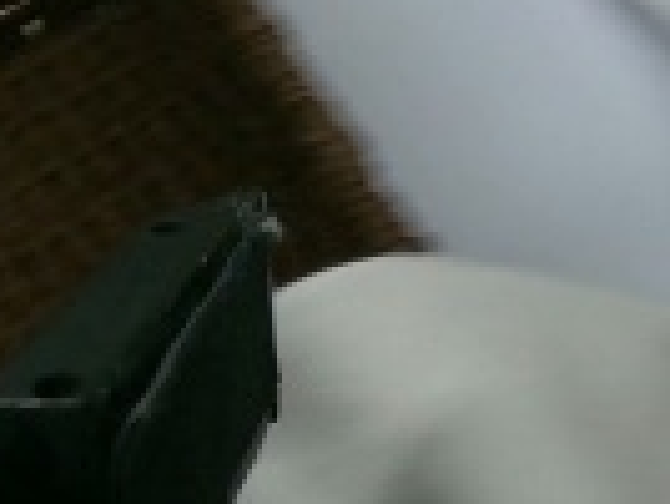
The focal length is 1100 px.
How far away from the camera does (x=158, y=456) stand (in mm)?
77

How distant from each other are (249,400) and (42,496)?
0.078ft

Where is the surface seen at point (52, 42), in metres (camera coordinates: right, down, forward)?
(-0.092, -0.071, 0.387)

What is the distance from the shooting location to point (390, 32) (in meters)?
0.347

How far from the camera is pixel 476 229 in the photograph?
0.296m

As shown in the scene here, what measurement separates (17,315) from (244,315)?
24.5 cm

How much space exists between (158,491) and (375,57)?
278 mm

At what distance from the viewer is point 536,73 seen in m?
0.316

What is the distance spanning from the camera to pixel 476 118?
1.038ft

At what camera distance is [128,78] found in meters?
0.363

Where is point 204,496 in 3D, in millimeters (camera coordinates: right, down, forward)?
(-9, 18, 85)

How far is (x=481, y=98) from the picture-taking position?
1.048 ft

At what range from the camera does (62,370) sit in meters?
0.075

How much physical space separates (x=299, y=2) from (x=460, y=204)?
108mm

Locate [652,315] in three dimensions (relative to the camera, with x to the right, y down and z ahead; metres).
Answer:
(0.078, 0.016, 0.262)

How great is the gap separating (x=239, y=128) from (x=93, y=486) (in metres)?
0.268

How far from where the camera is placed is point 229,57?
0.352m
